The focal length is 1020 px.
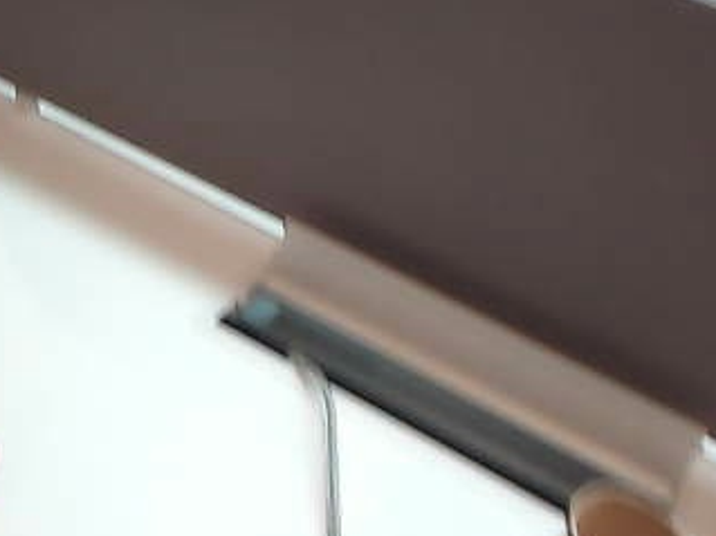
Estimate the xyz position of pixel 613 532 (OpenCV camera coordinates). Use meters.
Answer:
(0.154, 0.160, 0.632)

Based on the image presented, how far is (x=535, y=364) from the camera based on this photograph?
31.51 inches

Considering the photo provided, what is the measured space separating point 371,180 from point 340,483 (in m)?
0.25

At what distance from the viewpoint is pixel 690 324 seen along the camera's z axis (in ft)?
2.49

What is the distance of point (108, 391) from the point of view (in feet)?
2.38

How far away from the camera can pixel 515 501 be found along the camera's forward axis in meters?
0.74

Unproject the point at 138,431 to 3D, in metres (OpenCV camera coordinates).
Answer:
(-0.153, 0.114, 0.704)

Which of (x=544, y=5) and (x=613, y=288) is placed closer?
(x=544, y=5)

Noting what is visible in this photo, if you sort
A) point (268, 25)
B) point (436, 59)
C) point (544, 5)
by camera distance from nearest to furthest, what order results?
1. point (544, 5)
2. point (436, 59)
3. point (268, 25)

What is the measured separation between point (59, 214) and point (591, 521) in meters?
0.51

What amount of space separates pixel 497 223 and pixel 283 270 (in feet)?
0.63

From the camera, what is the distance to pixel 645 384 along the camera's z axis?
2.637 feet

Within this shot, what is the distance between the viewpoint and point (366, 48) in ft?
2.52

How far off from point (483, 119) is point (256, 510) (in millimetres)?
321

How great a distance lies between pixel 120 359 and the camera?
29.74 inches

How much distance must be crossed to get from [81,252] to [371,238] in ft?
0.80

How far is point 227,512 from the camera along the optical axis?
2.199ft

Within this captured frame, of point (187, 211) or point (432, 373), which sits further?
point (187, 211)

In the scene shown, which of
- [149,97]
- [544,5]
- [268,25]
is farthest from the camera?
[149,97]

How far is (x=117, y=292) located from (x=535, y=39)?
37.7cm

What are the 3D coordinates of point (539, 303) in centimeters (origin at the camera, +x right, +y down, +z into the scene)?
(14.2, 2.8, 81.1)

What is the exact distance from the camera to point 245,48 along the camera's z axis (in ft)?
2.69

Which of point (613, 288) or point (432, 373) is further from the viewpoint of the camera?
point (432, 373)
